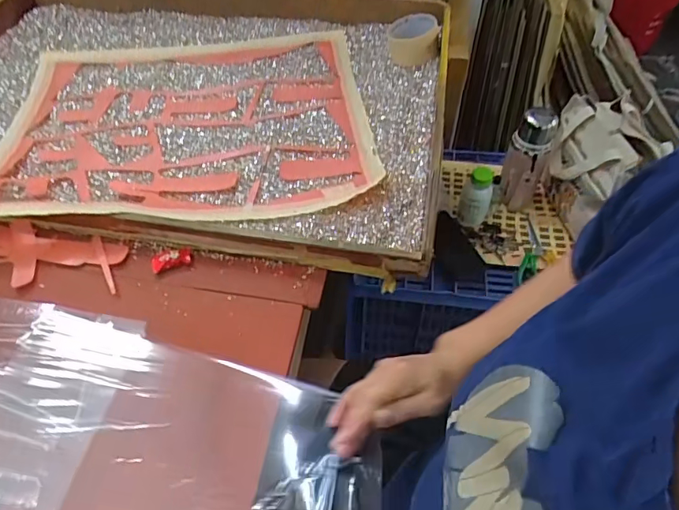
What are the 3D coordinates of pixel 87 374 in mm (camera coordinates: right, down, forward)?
(-271, 128, 516)

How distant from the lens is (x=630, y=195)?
11.94 inches

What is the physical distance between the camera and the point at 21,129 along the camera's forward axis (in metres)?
0.770

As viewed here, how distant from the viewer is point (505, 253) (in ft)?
3.250

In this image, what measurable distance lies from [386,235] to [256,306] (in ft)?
0.608

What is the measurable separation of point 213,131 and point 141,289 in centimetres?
31.1

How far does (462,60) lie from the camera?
1071mm

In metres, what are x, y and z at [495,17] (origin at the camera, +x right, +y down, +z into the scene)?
(0.420, -0.639, 1.328)

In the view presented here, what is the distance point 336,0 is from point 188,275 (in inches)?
24.84

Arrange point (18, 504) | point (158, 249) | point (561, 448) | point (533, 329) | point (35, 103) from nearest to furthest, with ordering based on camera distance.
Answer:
point (561, 448) → point (533, 329) → point (18, 504) → point (158, 249) → point (35, 103)

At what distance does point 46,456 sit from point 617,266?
51.6 centimetres

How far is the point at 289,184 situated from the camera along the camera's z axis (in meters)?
0.701

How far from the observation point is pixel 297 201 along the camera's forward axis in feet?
2.217

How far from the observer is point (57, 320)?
55.7cm

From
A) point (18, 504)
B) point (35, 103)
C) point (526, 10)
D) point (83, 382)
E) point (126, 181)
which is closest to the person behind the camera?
point (18, 504)

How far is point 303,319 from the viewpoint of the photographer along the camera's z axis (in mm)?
592

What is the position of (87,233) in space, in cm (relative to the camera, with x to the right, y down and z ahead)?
(-34.0, -2.9, 64.8)

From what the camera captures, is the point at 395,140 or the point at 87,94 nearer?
the point at 395,140

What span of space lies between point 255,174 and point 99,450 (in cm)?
41.1

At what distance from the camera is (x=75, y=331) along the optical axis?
550 millimetres

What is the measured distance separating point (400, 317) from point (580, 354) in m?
0.745

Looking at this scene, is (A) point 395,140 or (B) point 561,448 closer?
(B) point 561,448
